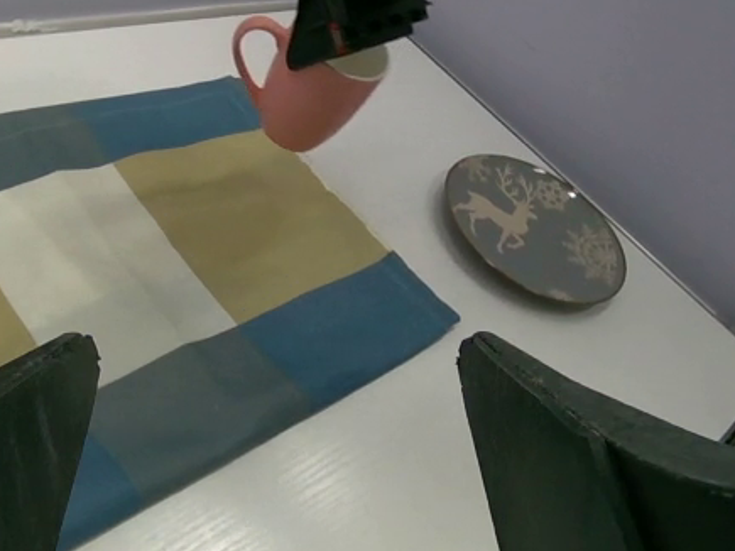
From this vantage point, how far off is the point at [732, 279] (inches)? 31.6 in
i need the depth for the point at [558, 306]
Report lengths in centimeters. 67.2 cm
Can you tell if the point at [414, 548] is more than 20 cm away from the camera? yes
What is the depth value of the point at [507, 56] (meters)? 0.906 m
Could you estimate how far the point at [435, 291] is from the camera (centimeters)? 61.8 cm
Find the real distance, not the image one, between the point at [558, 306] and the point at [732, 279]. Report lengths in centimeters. 26.8 cm
